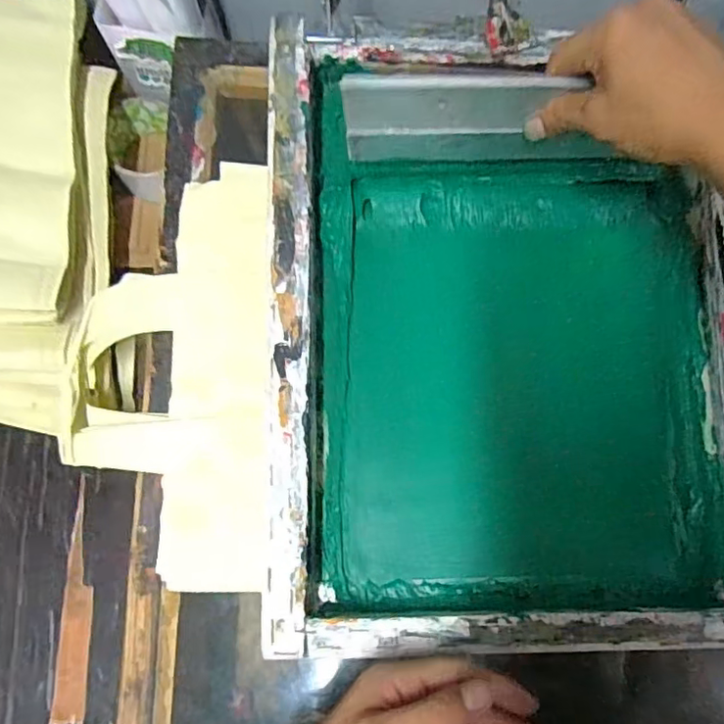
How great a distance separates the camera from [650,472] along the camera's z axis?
382 millimetres

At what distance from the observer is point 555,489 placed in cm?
39.2

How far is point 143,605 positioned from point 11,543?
25.0 cm

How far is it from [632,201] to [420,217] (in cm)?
16.7

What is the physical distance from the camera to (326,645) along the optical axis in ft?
1.082

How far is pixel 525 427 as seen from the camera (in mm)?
409

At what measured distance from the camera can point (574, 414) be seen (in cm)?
40.7

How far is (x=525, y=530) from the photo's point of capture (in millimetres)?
383

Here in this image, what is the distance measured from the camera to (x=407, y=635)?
0.330m

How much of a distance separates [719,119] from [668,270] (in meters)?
0.161

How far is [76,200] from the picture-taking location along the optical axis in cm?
58.5

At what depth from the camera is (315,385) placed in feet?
1.348

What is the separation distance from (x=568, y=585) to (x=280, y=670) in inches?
10.85

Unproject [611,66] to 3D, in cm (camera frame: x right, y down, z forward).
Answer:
(13.9, -15.8, 31.4)

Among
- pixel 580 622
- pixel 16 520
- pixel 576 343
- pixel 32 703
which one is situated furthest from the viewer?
pixel 16 520

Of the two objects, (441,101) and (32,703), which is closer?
(441,101)

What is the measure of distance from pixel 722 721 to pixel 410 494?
11.80 inches

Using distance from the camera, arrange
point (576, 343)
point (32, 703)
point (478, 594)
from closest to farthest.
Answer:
point (478, 594) < point (576, 343) < point (32, 703)

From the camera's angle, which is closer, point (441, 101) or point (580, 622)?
point (580, 622)

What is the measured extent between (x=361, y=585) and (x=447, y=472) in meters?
0.100

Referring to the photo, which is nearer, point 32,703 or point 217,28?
point 32,703

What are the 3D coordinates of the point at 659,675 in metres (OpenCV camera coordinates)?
(0.244, 0.256, 0.397)

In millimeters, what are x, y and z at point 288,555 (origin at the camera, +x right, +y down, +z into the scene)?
(-44, 122, 347)
